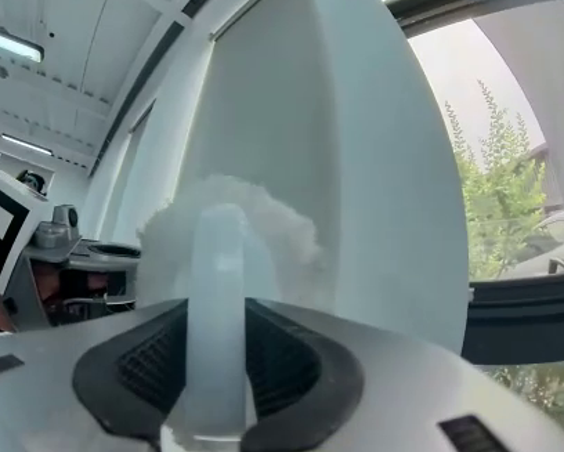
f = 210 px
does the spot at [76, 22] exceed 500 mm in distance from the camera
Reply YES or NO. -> YES.
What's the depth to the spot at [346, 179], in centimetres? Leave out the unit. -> 37
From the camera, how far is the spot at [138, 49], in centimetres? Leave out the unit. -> 114
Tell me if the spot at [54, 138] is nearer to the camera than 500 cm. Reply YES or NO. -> YES.
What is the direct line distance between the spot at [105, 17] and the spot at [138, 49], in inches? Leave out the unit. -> 16
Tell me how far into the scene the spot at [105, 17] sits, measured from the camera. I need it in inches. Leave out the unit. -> 29
